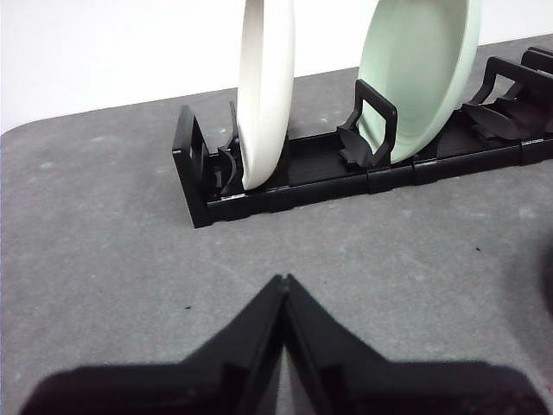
Prompt: Report the point-to-point distance between the spot at pixel x=27, y=156 and the pale green plate at pixel x=418, y=73.
Response: Approx. 20.8 in

Prompt: How far is the cream plate at pixel x=265, y=86 from the rack at pixel x=285, y=176?
Response: Approx. 5.1 in

Prompt: In this image, which is closer: the rack at pixel x=285, y=176 or the cream plate at pixel x=265, y=86?
Response: The cream plate

Prompt: Distance of the pale green plate at pixel x=418, y=73 from the lens?
Response: Approx. 15.1 in

Prompt: From where the camera is, is the spot at pixel x=107, y=194 the more distant one compared to the spot at pixel x=27, y=156?
Response: No

Prompt: Looking at this photo, what's the depth of the spot at pixel x=354, y=149?
Response: Approx. 16.3 in

Prompt: What's the spatial distance between the spot at pixel x=15, y=321 and the spot at pixel x=107, y=194?
Response: Approx. 6.9 in

